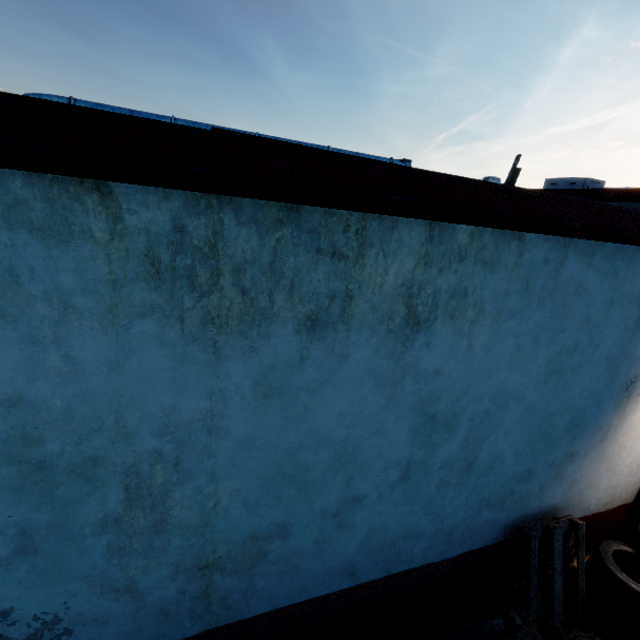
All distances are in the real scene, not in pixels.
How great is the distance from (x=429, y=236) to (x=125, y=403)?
6.55 ft

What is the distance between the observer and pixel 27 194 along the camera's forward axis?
1.39 meters

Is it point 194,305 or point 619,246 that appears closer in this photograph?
point 194,305

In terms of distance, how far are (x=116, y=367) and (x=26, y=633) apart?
1.88 m

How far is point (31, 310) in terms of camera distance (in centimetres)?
153

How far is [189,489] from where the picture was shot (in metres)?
2.14

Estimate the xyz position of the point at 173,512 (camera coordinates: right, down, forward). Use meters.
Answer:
(-0.93, 1.22, 2.16)

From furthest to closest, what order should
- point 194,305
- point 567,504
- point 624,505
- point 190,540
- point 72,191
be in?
1. point 624,505
2. point 567,504
3. point 190,540
4. point 194,305
5. point 72,191

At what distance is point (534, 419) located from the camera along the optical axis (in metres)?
3.11

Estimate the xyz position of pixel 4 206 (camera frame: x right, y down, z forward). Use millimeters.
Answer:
(-1299, -470, 1377)

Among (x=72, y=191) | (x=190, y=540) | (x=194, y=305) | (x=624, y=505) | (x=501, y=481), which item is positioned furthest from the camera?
(x=624, y=505)

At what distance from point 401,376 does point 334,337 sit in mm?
636

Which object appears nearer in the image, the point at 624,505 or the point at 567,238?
the point at 567,238

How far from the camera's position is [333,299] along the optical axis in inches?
79.6

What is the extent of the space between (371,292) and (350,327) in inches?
10.0

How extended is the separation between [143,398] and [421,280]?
5.86 feet

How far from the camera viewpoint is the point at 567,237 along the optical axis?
2484 mm

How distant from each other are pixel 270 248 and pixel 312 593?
2.92 meters

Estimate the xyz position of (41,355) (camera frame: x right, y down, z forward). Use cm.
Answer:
(-133, 17, 161)

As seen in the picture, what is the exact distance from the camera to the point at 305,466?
7.85ft

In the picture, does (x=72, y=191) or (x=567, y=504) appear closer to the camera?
(x=72, y=191)

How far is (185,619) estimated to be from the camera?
251cm

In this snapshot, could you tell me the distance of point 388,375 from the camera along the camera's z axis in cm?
236
